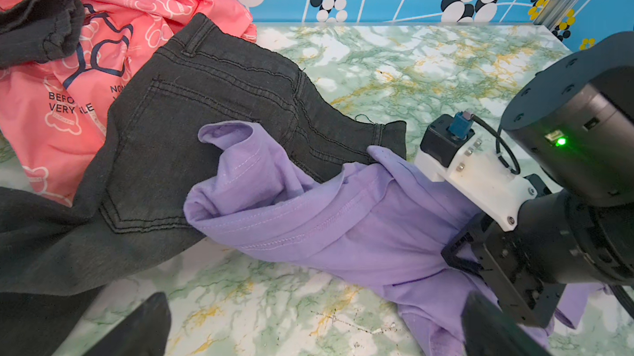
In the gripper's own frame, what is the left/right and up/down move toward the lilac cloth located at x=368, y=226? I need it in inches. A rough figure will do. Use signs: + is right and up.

(2, -4)

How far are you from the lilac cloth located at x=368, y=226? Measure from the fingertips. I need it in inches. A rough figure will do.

8

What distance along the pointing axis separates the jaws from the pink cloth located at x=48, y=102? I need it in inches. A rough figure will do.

9

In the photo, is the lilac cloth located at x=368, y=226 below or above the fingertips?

above

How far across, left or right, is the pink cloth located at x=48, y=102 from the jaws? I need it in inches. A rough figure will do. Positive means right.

-10

